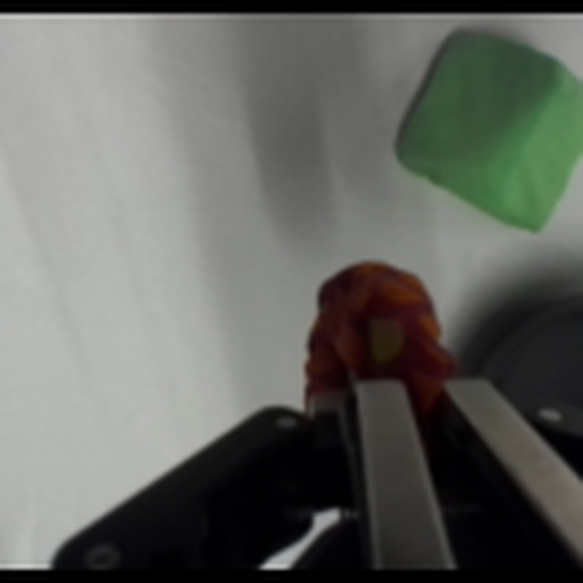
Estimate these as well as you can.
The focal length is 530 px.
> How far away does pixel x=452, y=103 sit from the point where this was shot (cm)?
29.2
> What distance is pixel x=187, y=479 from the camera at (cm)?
9.3
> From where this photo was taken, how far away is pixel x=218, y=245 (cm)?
33.5
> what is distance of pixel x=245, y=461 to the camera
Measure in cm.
9.7
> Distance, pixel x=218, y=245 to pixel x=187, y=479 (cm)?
25.2
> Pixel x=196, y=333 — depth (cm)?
35.1
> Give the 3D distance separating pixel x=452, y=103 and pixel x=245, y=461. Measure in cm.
25.4
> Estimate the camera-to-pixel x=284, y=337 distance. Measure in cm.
35.2
